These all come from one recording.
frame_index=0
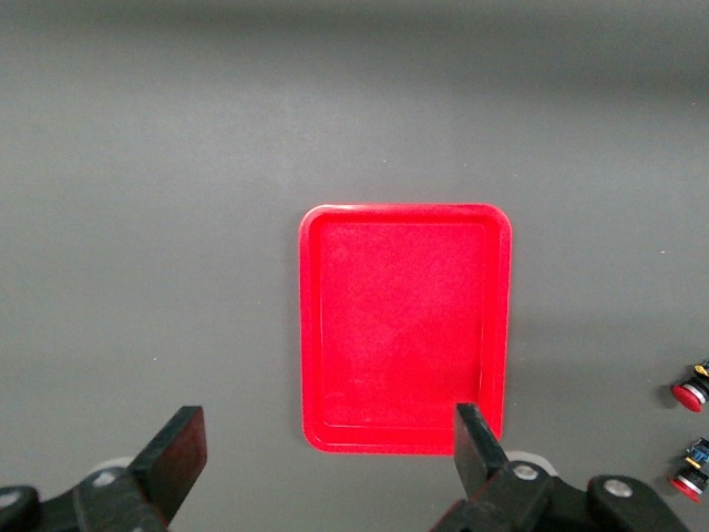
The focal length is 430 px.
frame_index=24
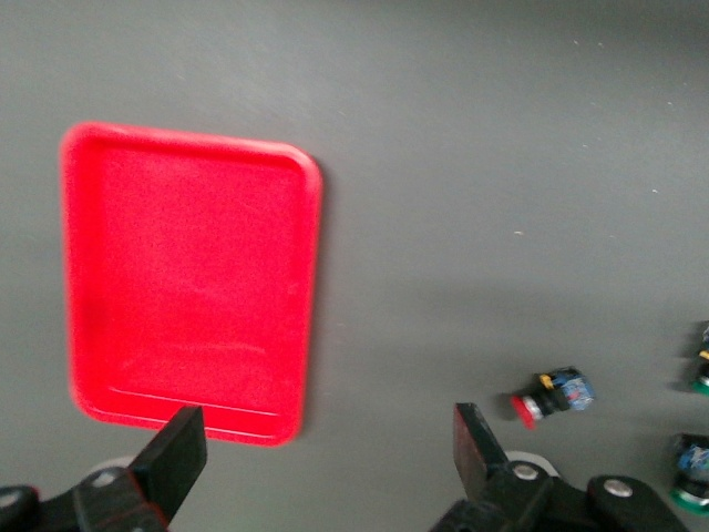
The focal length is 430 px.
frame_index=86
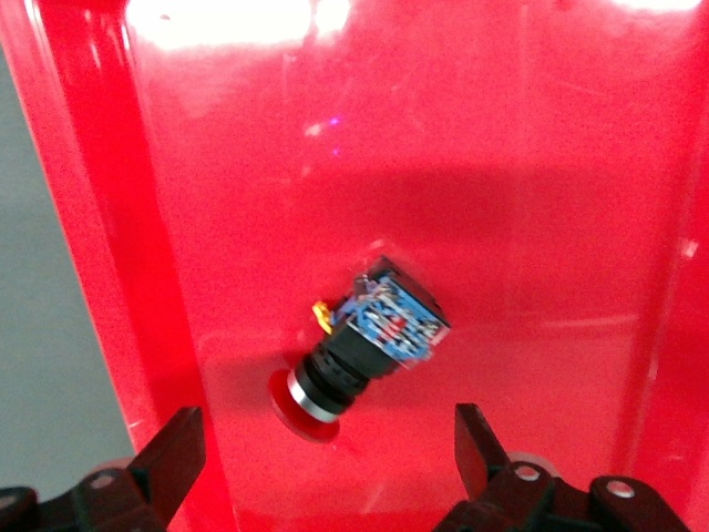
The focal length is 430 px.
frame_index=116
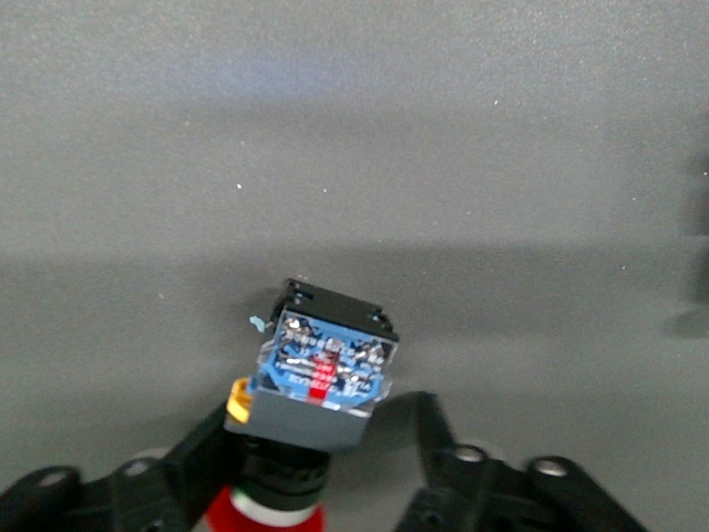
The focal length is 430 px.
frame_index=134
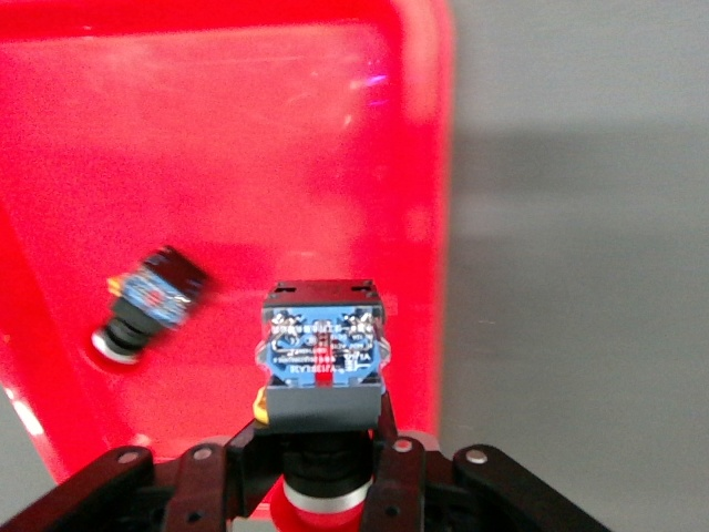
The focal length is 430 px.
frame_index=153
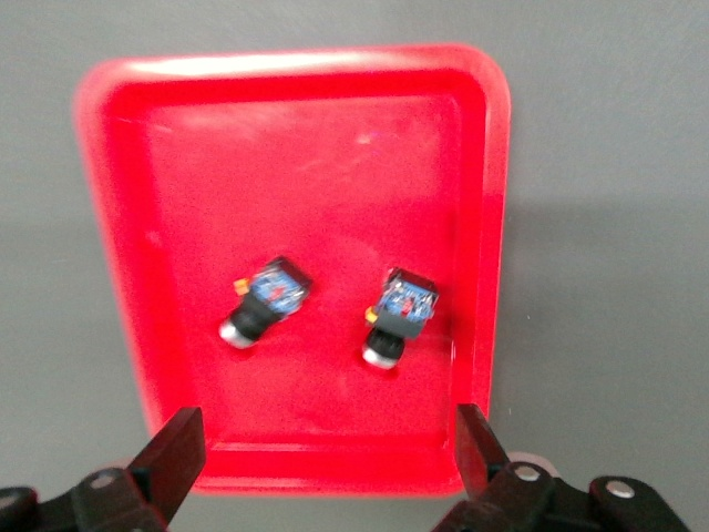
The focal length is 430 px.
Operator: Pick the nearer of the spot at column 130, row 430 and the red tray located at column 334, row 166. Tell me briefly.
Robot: The red tray located at column 334, row 166 is closer.
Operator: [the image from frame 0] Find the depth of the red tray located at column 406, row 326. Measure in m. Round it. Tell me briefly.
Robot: Depth: 0.58 meters.
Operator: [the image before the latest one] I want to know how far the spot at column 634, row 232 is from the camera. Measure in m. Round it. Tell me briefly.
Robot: About 0.23 meters from the camera.
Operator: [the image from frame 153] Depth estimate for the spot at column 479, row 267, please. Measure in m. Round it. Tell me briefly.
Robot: It's roughly 0.30 meters from the lens.
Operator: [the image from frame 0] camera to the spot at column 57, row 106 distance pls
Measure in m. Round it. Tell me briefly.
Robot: Maybe 0.56 meters.
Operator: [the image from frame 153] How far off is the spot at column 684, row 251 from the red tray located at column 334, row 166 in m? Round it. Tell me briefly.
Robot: That's roughly 0.26 meters.
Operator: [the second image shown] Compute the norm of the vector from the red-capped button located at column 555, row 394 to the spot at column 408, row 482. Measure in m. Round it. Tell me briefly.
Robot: They're about 0.20 meters apart.
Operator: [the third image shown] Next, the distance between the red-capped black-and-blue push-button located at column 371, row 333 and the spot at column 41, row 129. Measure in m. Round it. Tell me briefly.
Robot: 0.13 meters or so.
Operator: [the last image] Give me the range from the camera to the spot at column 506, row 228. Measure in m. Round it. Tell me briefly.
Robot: About 0.31 meters.
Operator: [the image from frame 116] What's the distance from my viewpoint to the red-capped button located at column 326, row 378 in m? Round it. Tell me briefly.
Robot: Roughly 0.11 meters.
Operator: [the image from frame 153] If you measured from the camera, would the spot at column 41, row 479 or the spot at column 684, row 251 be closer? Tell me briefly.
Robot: The spot at column 684, row 251 is in front.
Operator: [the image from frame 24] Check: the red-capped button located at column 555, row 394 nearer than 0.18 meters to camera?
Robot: no
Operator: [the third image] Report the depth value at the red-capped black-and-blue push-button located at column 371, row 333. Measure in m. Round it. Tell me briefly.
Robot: Close to 0.16 meters.
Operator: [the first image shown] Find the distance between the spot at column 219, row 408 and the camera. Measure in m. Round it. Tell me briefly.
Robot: 0.60 meters from the camera.
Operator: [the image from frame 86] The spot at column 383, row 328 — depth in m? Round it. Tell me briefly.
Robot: Roughly 0.16 meters.
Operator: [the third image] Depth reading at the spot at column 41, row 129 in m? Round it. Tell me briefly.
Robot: Approximately 0.14 meters.
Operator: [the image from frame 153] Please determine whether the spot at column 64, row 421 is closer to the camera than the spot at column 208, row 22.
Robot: no
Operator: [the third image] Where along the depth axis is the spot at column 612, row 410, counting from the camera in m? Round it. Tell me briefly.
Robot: I'd estimate 0.21 meters.
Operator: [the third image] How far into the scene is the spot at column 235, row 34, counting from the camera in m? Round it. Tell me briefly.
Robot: The spot at column 235, row 34 sits about 0.15 meters away.
